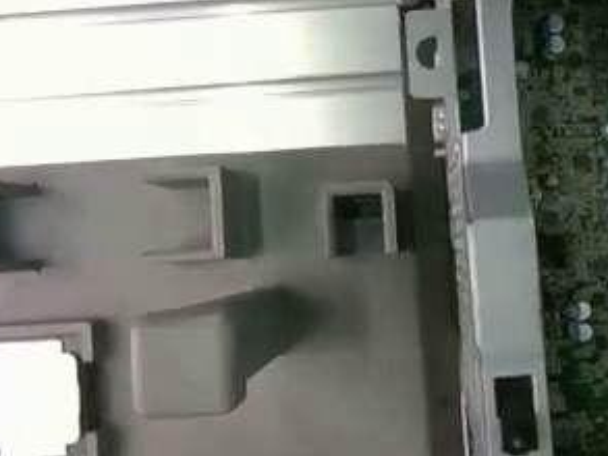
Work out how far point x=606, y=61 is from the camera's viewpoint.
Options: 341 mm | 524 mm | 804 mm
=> 341 mm
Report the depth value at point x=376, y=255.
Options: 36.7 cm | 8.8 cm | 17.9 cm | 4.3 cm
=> 36.7 cm
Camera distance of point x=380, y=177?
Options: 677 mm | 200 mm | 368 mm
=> 368 mm
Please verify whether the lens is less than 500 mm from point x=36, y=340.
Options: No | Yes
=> Yes
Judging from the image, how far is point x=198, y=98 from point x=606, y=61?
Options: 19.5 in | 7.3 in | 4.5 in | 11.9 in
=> 7.3 in
